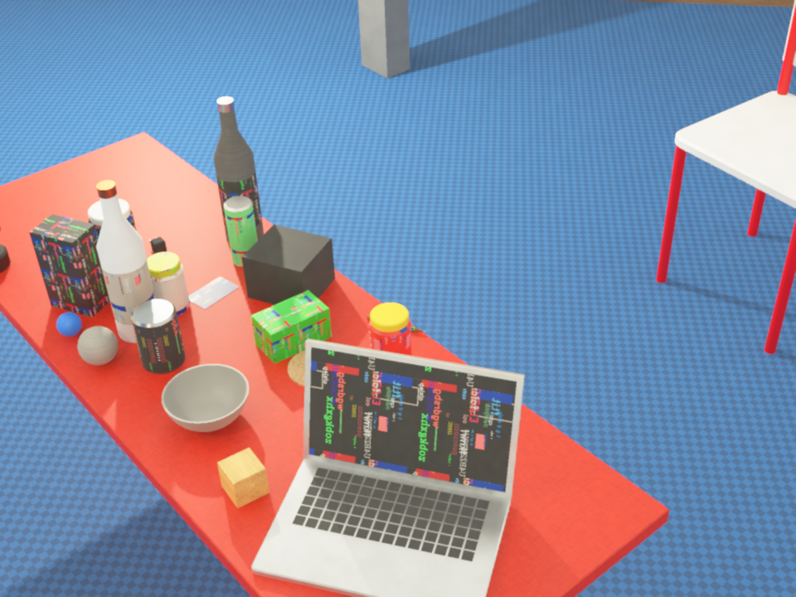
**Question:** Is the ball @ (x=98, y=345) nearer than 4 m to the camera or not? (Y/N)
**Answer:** Y

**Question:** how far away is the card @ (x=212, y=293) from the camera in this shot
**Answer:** ~1.94 m

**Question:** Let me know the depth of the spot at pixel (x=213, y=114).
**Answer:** ~3.80 m

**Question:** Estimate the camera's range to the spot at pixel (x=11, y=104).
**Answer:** ~3.92 m

